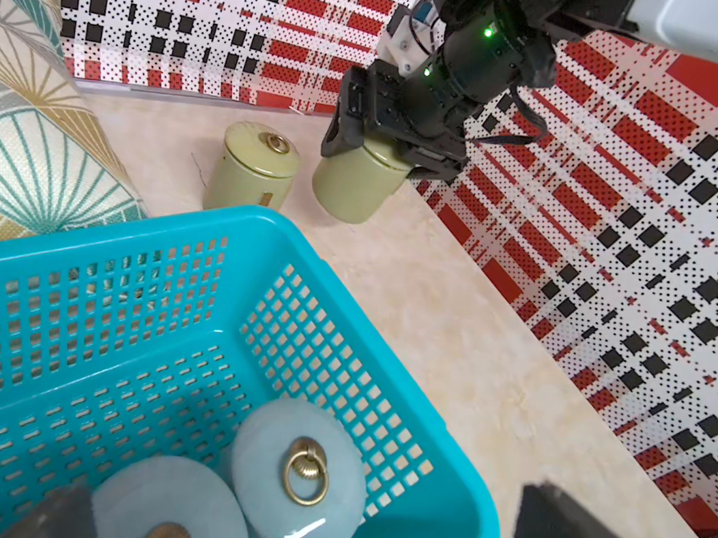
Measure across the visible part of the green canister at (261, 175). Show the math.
Actual size ≈ 7.2 cm
Edges: (219, 161), (290, 186)
Apparent size = √((290 − 219)² + (186 − 161)²) = 75 px
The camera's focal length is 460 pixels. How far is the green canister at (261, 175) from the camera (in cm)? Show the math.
Distance from the camera = focal length × actual size ÷ apparent size = 460 × 7.2 ÷ 75 = 44.2 cm
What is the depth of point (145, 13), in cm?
57.4
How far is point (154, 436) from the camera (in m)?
0.318
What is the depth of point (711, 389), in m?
0.534
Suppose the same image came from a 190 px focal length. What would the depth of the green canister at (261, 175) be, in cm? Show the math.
Distance from the camera = focal length × actual size ÷ apparent size = 190 × 7.2 ÷ 75 = 18.2 cm
